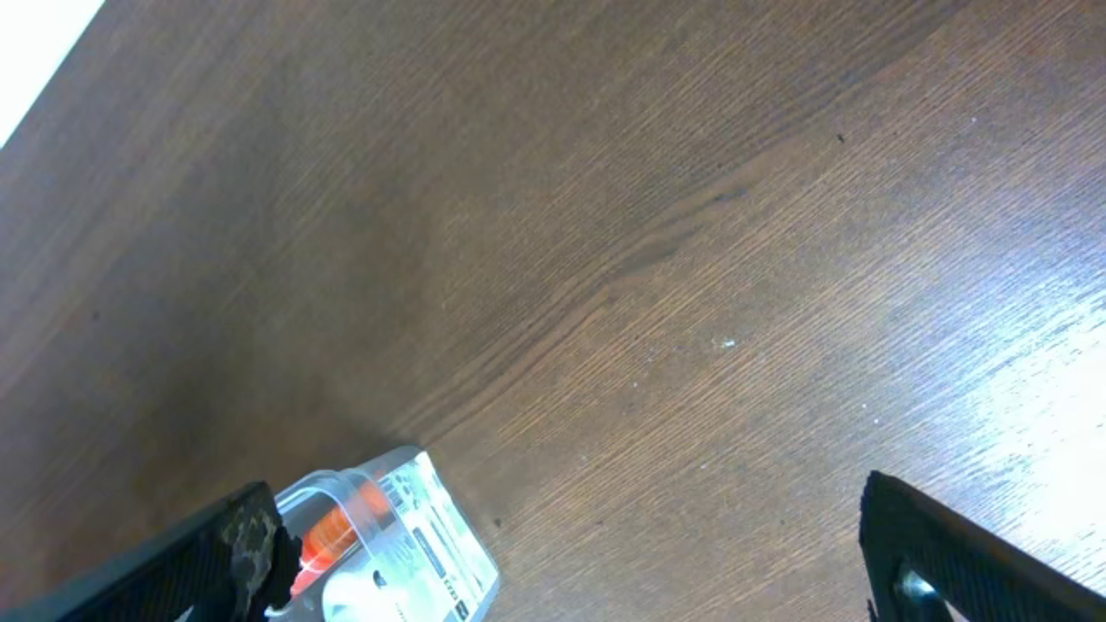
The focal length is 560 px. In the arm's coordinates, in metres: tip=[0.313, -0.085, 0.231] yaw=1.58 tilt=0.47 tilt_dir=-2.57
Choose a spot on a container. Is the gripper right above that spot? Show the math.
Container: pixel (398, 564)
Going straight down, the gripper lands at: (657, 354)
Gap right in the image ≈ -0.124 m
Gap up in the image ≈ -0.104 m
Image right, in the arm's axes = (cos(yaw), sin(yaw)) = (cos(1.58), sin(1.58)) = (-0.009, 1.000)
Image up, in the arm's axes = (-sin(yaw), cos(yaw)) = (-1.000, -0.009)
Move = gap right · image right + gap up · image up = -0.124 · (-0.009, 1.000) + (-0.104) · (-1.000, -0.009) = (0.105, -0.123) m
Goal = tip + move = (0.313, -0.085) + (0.105, -0.123) = (0.418, -0.208) m
Length of the move = √(0.105² + (-0.123)²) = 0.162 m
Lined up (within 0.02 m)? 0.162 ≥ 0.02, so no
